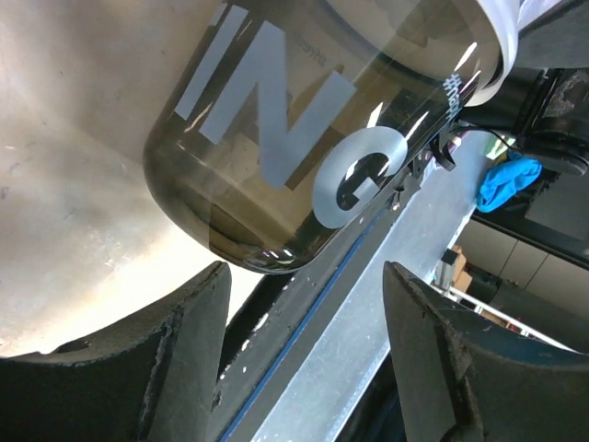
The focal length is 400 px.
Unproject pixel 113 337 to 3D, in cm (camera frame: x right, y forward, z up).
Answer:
(-3.6, 8.0, -2.3)

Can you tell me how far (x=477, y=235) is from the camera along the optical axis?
4306 millimetres

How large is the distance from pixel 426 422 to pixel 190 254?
0.397ft

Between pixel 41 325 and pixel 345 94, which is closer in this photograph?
pixel 345 94

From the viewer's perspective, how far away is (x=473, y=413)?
6.9 centimetres

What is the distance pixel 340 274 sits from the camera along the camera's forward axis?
34.1 cm

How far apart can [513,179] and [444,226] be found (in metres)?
0.224

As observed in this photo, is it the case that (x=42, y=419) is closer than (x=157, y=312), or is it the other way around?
(x=42, y=419)

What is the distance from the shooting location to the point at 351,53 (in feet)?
0.295

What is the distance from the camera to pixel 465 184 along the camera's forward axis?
0.638 meters

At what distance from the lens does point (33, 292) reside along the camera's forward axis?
12.7 centimetres

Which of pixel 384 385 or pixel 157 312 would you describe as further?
pixel 384 385

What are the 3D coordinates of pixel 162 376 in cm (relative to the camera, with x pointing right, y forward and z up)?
(-2.7, 8.1, -3.1)

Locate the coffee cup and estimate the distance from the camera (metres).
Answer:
[295, 139], 0.095 metres

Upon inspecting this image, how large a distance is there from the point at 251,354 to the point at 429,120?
8.67 inches

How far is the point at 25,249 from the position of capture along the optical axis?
118 millimetres

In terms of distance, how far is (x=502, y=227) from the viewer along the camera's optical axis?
4.117 meters
